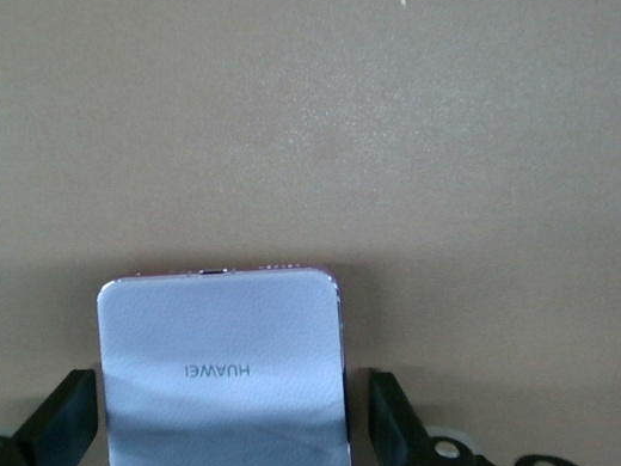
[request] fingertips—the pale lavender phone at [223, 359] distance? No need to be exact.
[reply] 3cm in a straight line.
